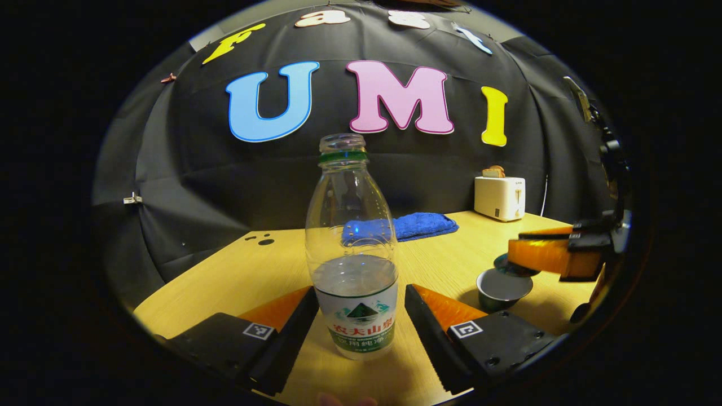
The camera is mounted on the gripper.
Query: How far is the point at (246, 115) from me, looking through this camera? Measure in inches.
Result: 15.8 in.
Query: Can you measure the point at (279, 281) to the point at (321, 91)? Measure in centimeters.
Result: About 55.8 cm, straight-line.
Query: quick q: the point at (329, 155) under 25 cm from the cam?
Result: Yep
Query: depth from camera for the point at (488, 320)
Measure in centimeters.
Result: I'd say 6.1 cm.
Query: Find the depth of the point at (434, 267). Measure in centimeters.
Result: The depth is 30.3 cm.
